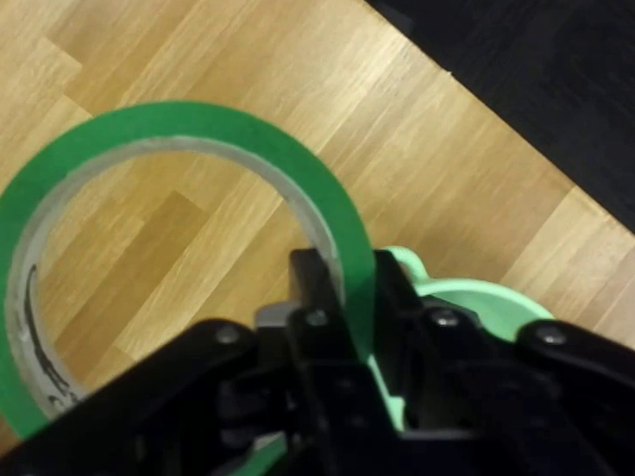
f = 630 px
How far is the spot at (599, 36) from me, looking through this camera, in cm? No need to be exact. Leave out the unit.
=> 134
How far is the spot at (562, 151) from me, looking through this camera, in cm? No need to be exact. Leave out the unit.
=> 134
How far is the spot at (462, 403) from me, looking through this camera, in cm? No need to be exact. Leave out the unit.
=> 11
